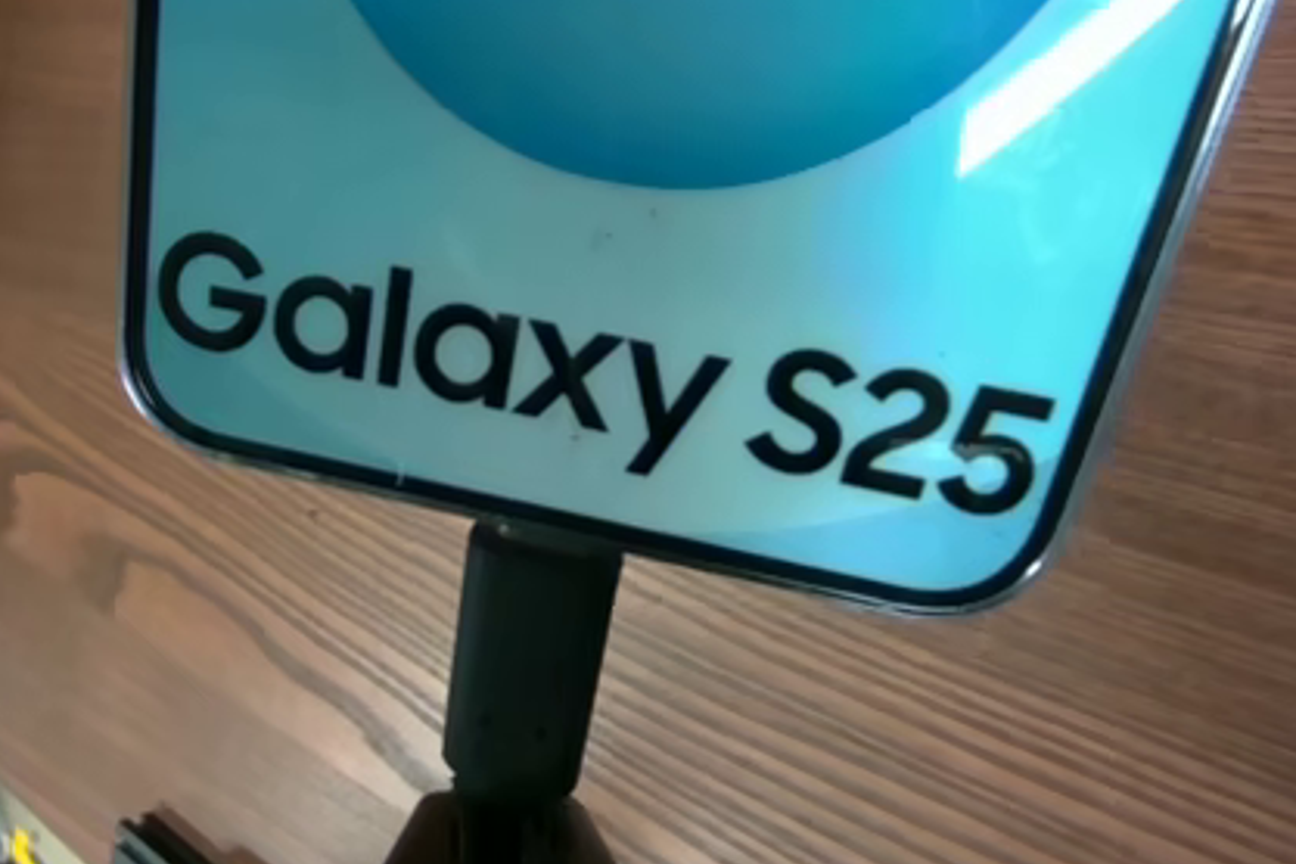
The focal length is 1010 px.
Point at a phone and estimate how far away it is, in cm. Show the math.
Pixel: (669, 222)
Edge pixels: (125, 261), (1167, 261)
Apparent span = 1167 - 125 = 1042 px
Real span ≈ 6.6 cm
Distance from the camera = focal length * real span / apparent span = 1010 * 6.6 / 1042 = 6.4 cm
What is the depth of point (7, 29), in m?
0.67
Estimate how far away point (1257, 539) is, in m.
0.25
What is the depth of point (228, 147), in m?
0.07
